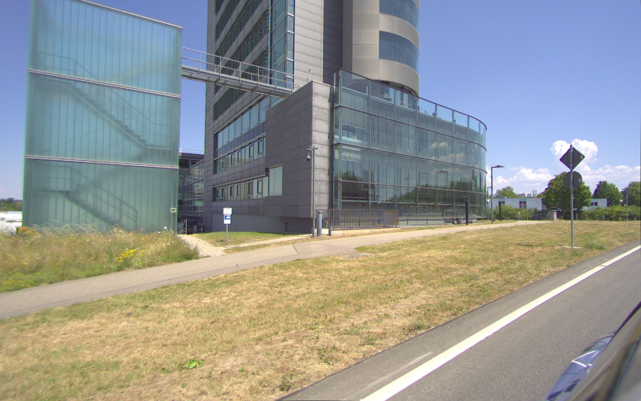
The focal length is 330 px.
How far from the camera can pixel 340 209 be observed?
17375 millimetres

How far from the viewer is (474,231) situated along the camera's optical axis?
17800 mm

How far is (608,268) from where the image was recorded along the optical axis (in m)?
7.29

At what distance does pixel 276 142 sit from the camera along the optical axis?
23.5 meters

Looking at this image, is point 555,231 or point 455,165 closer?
point 555,231

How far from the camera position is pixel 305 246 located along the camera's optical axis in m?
13.5

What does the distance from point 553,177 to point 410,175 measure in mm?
73648

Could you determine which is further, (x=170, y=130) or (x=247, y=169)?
(x=247, y=169)

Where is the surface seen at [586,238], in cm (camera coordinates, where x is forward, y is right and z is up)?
(1348, 1101, -164)

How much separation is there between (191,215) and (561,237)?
52929 mm

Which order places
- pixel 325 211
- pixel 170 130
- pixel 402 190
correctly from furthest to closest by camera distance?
pixel 402 190
pixel 325 211
pixel 170 130

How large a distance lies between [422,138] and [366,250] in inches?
739

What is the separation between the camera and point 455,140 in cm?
2732

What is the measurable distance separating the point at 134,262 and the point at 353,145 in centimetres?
1370

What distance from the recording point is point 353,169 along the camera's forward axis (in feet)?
69.7

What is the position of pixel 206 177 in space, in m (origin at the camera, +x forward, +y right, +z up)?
(47.01, -15.50, 2.55)

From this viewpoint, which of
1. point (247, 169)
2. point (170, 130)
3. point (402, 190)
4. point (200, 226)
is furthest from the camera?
point (200, 226)

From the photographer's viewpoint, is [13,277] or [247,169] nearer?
[13,277]

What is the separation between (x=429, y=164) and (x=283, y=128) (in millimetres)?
11933

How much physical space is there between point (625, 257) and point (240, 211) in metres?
29.6

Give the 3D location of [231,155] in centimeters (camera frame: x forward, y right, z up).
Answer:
(3832, -982, 456)

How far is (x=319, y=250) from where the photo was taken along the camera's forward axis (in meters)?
12.5

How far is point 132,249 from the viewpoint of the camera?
1198cm
